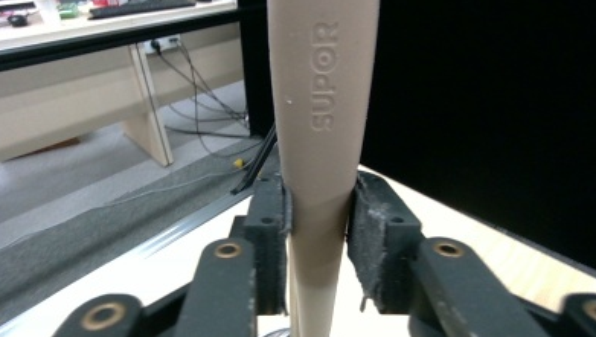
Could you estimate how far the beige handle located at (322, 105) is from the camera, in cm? That's 8 centimetres.
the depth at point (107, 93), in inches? 55 inches.
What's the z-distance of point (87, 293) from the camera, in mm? It's roughly 424 millimetres from the lens.
